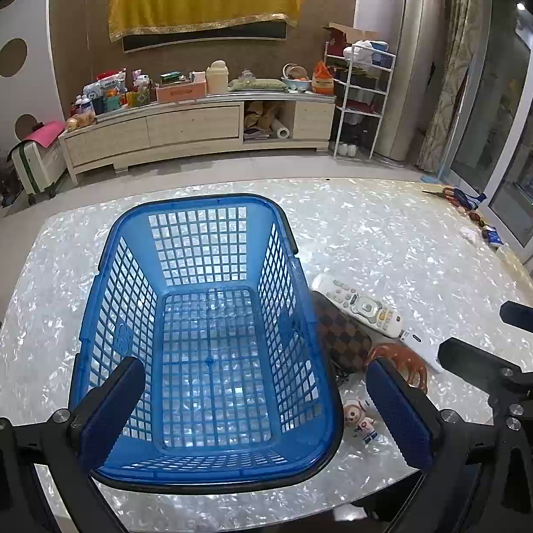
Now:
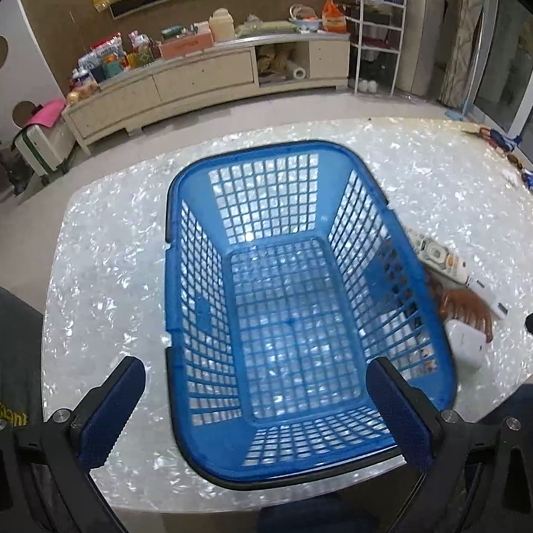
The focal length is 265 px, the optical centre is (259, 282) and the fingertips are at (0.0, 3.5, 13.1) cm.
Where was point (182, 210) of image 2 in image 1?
[119, 245]
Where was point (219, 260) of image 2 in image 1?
[153, 298]
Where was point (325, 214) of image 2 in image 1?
[255, 266]
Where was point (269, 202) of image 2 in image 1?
[202, 249]
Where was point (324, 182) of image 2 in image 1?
[253, 235]
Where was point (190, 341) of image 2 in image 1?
[100, 355]
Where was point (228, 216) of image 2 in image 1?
[165, 259]
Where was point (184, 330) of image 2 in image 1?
[95, 343]
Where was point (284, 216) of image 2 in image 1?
[216, 264]
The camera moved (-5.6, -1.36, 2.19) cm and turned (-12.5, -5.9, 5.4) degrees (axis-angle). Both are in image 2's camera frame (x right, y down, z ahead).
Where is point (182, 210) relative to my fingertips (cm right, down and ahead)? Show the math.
In image 1: (119, 245)
Lens distortion: too large to triangulate
Depth ≈ 22.5 cm
Right of the camera ≈ -7.0 cm
Down from the camera ≈ -6.5 cm
From the fingertips = (right, down, depth) - fingertips = (-7.0, -6.5, 22.5) - (0.0, 3.5, 13.1) = (-7.0, -10.0, 9.4) cm
Between the fingers? no
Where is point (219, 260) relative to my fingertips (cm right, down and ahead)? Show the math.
In image 1: (153, 298)
Lens distortion: too large to triangulate
Depth ≈ 31.6 cm
Right of the camera ≈ -4.9 cm
Down from the camera ≈ -2.7 cm
From the fingertips = (right, down, depth) - fingertips = (-4.9, -2.7, 31.6) - (0.0, 3.5, 13.1) = (-4.9, -6.2, 18.5) cm
Between the fingers? no
